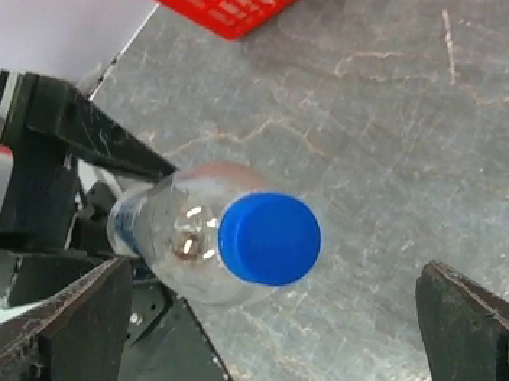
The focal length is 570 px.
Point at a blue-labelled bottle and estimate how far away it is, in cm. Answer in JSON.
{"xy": [223, 238], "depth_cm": 18.1}
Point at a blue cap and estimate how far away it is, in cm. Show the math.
Position in the image: (269, 231)
Opposite edges: (219, 239), (320, 239)
Span in the image = 320 − 219 = 101 px
Real span ≈ 3.2 cm
Depth = focal length × real span / span in the image = 570 × 3.2 / 101 = 18.1 cm
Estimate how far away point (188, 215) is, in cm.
22.0
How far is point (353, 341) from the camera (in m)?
0.411
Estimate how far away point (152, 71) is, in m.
0.657
